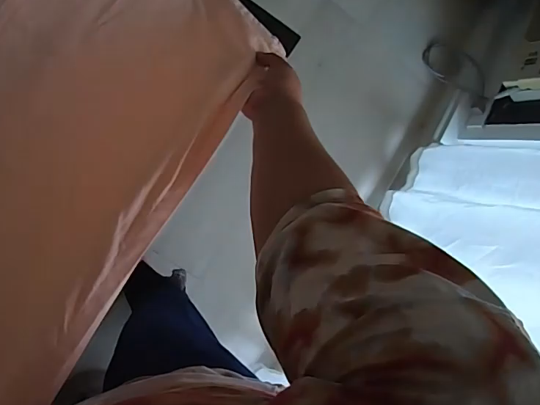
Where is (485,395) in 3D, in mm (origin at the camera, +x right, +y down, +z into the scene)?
(82, 66, 141)

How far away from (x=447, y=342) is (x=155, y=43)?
1.788 feet

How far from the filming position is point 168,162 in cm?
49.1

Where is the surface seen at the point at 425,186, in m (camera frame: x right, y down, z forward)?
(0.433, -0.052, 1.201)

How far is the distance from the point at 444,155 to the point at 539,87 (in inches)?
13.97

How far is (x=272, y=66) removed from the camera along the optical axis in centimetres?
57.3

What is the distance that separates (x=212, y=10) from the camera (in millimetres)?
626

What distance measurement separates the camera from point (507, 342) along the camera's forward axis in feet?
0.548

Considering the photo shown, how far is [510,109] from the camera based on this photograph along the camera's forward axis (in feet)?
3.970

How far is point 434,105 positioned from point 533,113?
1.186 feet

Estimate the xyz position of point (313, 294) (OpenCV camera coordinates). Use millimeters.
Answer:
(26, 53, 260)

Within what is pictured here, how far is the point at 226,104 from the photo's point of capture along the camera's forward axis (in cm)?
53.9

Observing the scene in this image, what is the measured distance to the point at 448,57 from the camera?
141.6cm

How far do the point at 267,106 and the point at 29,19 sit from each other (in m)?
0.366

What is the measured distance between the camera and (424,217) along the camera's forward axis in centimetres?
110.0

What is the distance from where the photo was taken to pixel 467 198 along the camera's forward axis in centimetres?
101.7
